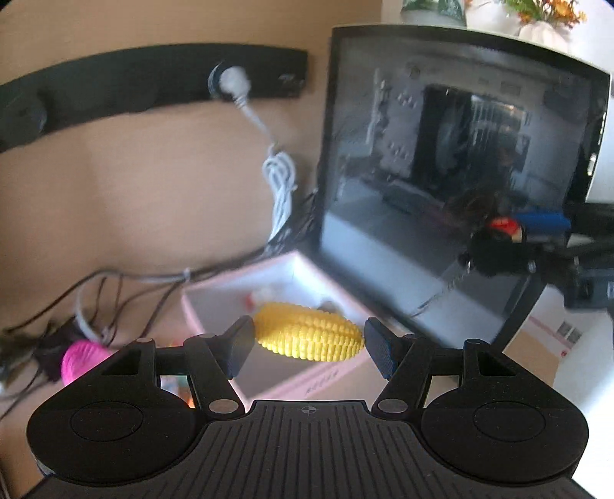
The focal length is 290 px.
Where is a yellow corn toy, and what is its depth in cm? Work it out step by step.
Pixel: (297, 331)
Endpoints: (302, 359), (313, 309)
Size in pixels = √((313 − 302)² + (359 − 309)²) = 51 px
Actual size ≈ 2.6 cm
Depth = focal length × actual size ÷ size in pixels = 290 × 2.6 ÷ 51 = 14.8 cm
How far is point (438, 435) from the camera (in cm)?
4.8
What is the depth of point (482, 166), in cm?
25.7
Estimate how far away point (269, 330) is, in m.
0.14
